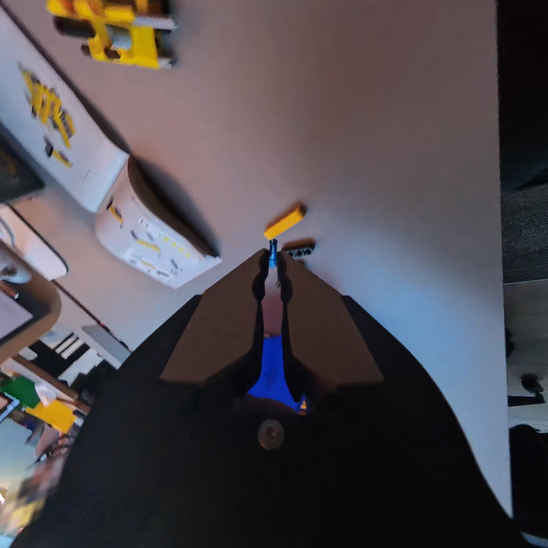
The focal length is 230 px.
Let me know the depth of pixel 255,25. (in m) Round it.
0.12 m
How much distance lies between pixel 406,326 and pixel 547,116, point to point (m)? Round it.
0.23 m
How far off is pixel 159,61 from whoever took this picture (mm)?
143 mm
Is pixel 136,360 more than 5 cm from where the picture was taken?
yes
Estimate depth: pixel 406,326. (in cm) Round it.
21 cm
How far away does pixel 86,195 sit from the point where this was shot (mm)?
240 mm
